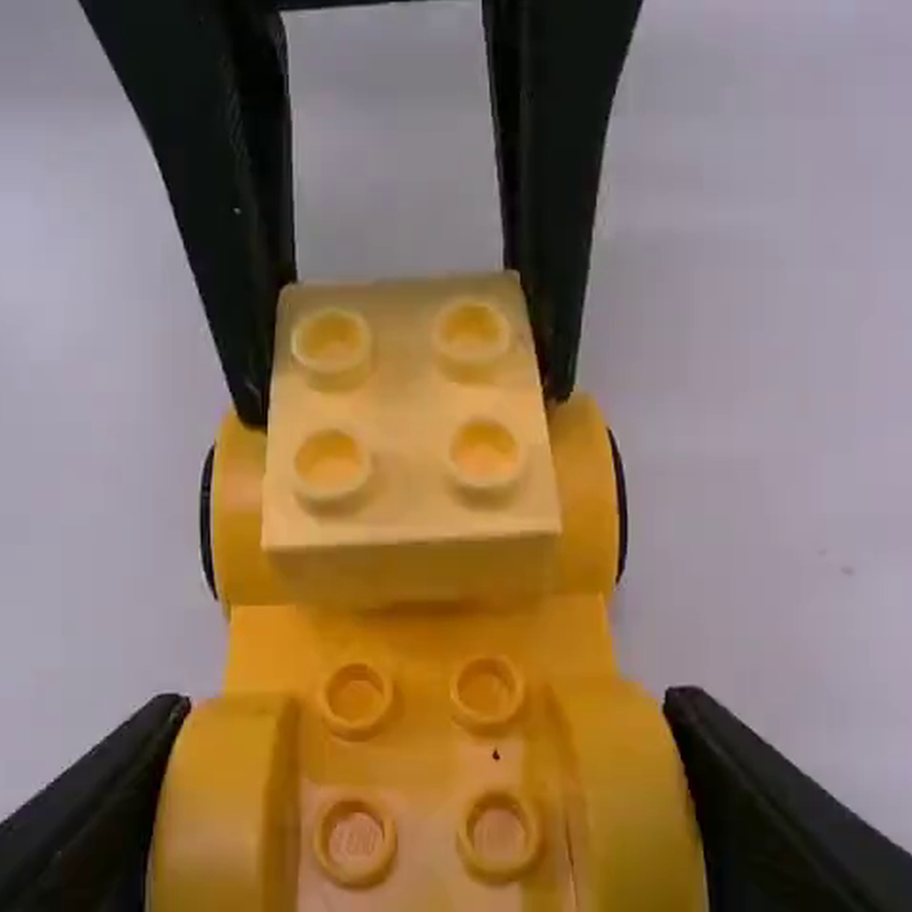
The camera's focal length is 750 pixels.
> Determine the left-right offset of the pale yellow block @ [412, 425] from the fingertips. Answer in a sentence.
The lateral offset of the pale yellow block @ [412, 425] from the gripper fingertips is 3 millimeters left.
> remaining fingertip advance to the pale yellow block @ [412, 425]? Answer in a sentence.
The fingertips would draw level with the pale yellow block @ [412, 425] after a forward move of 11 millimeters.
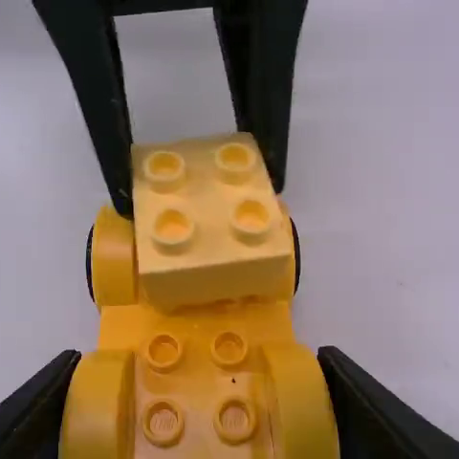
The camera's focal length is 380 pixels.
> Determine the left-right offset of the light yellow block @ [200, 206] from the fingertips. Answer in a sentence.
The lateral offset of the light yellow block @ [200, 206] from the gripper fingertips is 1 millimeter left.
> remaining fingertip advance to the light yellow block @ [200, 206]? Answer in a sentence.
The fingertips would draw level with the light yellow block @ [200, 206] after a forward move of 11 millimeters.
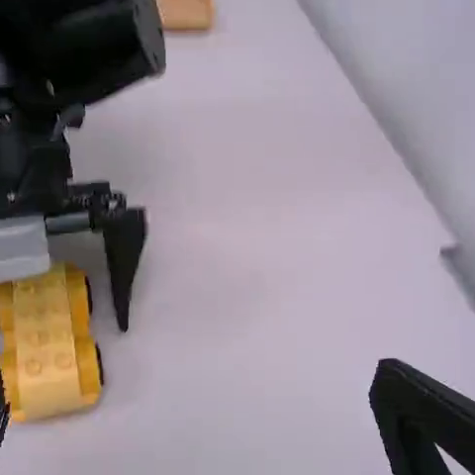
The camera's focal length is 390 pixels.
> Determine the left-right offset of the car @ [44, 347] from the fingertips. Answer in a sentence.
The lateral offset of the car @ [44, 347] from the gripper fingertips is 85 millimeters left.
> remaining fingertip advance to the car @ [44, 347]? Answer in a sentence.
The fingertips would draw level with the car @ [44, 347] after a forward move of 105 millimeters.
